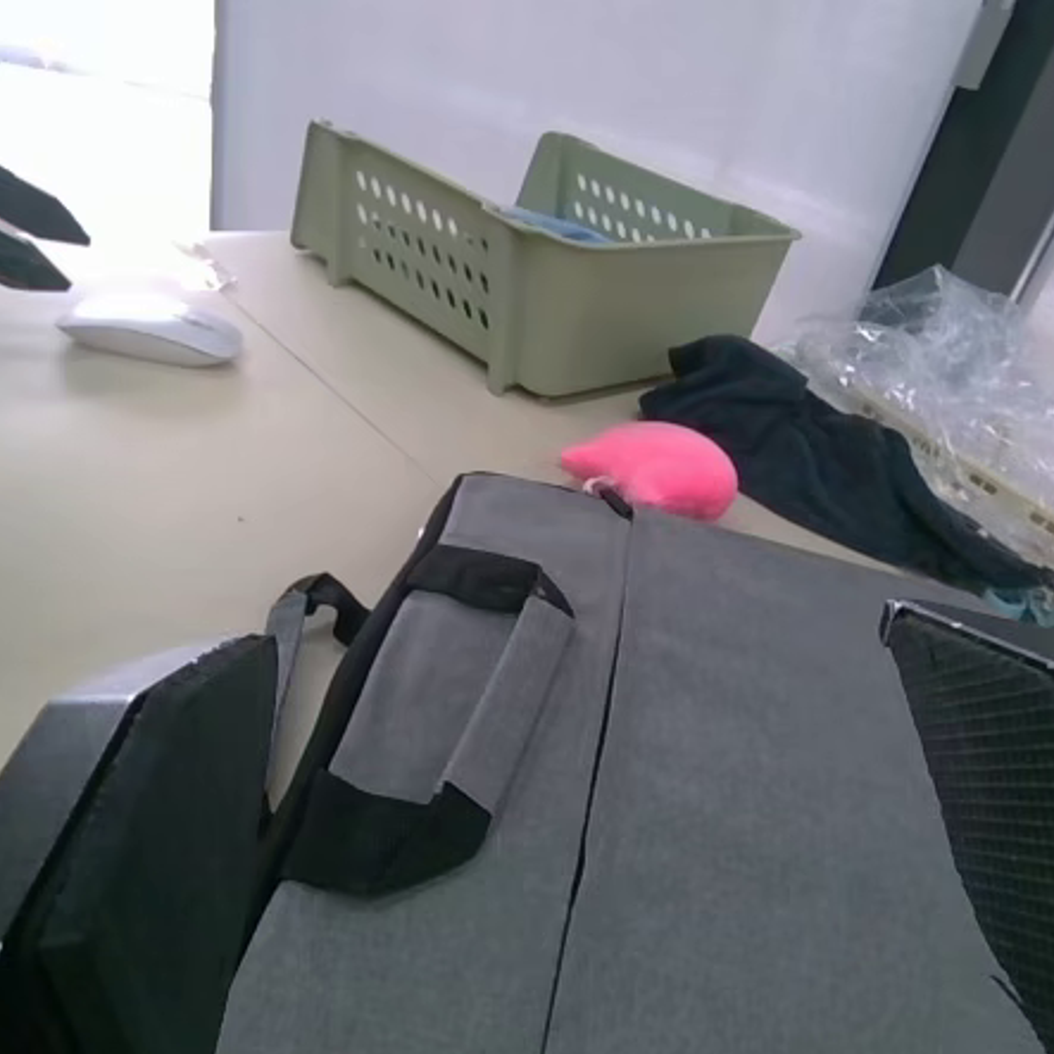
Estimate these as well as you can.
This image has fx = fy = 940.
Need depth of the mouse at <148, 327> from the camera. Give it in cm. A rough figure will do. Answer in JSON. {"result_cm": 57}
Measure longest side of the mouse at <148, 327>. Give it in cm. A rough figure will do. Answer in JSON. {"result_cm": 10}
